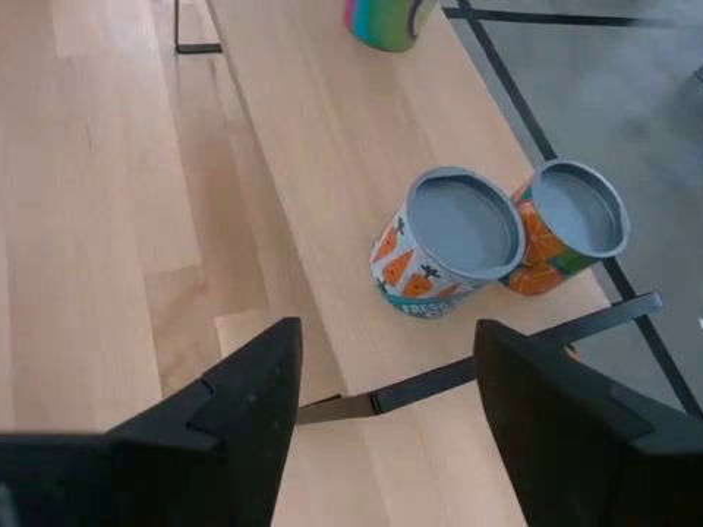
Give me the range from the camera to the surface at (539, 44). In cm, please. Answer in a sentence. From the lens, the surface at (539, 44) is about 225.9 cm away.
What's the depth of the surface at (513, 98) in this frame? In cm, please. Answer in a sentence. The camera's distance to the surface at (513, 98) comes out to 201.8 cm.
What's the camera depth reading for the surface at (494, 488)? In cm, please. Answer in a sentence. The surface at (494, 488) appears at a camera distance of 39.2 cm.
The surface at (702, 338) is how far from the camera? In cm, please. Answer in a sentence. The z-distance from the camera to the surface at (702, 338) is 175.3 cm.
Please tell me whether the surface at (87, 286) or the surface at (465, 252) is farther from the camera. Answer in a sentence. Of the surface at (87, 286) and the surface at (465, 252), the more distant from the viewpoint is the surface at (87, 286).
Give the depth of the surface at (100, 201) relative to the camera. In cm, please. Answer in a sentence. The estimated depth of the surface at (100, 201) from the camera is 39.5 cm.
